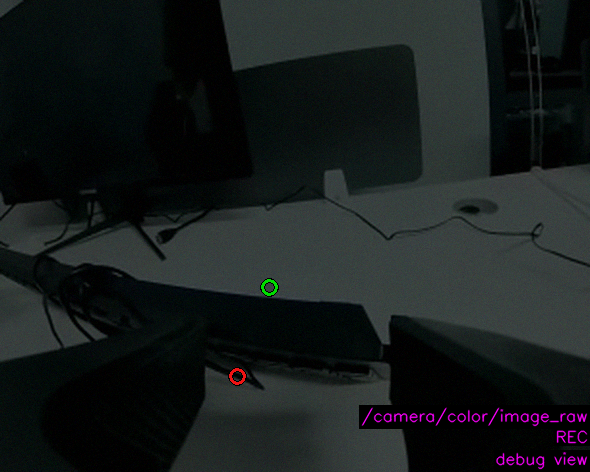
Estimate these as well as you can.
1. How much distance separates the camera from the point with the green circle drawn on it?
33.1 cm.
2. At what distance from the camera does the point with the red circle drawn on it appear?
22.5 cm.
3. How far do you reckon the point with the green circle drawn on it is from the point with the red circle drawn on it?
12.1 cm.
